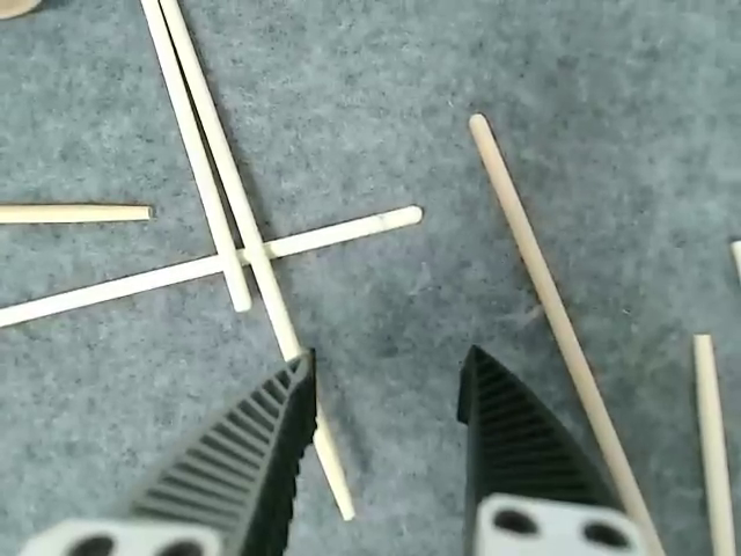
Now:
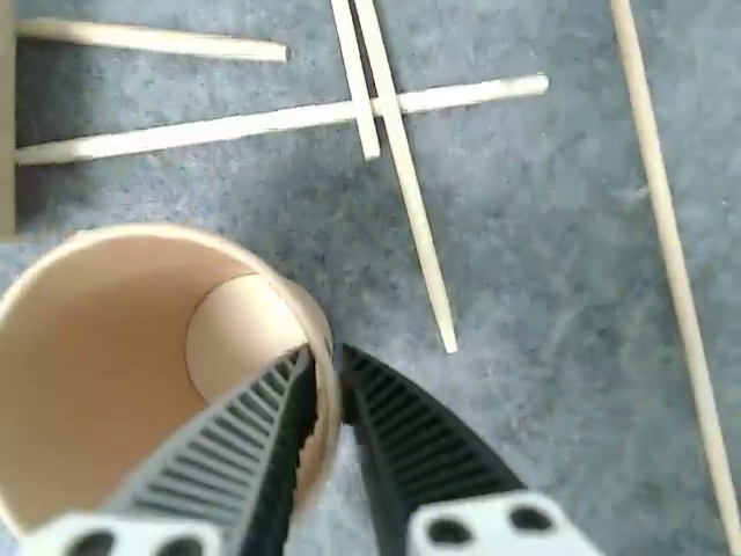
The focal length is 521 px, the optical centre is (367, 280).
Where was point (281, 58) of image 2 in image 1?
[145, 217]
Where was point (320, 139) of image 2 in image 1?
[192, 294]
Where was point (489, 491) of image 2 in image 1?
on the gripper
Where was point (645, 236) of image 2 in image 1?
[547, 359]
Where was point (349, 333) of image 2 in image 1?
hidden
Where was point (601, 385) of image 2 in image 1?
hidden
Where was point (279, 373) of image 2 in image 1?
on the gripper
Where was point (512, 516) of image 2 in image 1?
on the gripper
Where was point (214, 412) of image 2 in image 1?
on the gripper
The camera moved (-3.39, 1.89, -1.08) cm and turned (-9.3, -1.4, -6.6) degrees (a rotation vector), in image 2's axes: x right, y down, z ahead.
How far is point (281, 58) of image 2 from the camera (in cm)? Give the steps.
Same point in image 1: (145, 217)
Lens distortion: small
Corrected for the turn = (145, 217) rotated by (9.3, 1.4, 6.6) degrees = (166, 104)
Shift in x = 166 - 281 = -115 px
Pixels from centre = 166 - 367 = -201 px
Depth = (focal length · move right - pixels from centre · move ahead) / shift = (521 · (-3.39) - (-201) · (-1.08)) / (-115) = (-1766.19 - 217.08) / (-115) = -1983.27 / (-115) = 17.2 cm
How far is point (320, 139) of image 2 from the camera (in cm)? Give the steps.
Same point in image 1: (192, 294)
Lens distortion: small
Corrected for the turn = (192, 294) rotated by (9.3, 1.4, 6.6) degrees = (208, 190)
Shift in x = 208 - 320 = -112 px
Pixels from centre = 208 - 367 = -159 px
Depth = (focal length · move right - pixels from centre · move ahead) / shift = (521 · (-3.39) - (-159) · (-1.08)) / (-112) = (-1766.19 - 171.72) / (-112) = -1937.91 / (-112) = 17.3 cm
